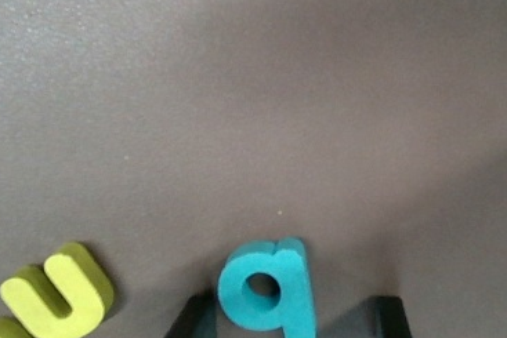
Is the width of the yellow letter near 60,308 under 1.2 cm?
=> No.
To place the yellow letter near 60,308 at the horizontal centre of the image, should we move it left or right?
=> Right.
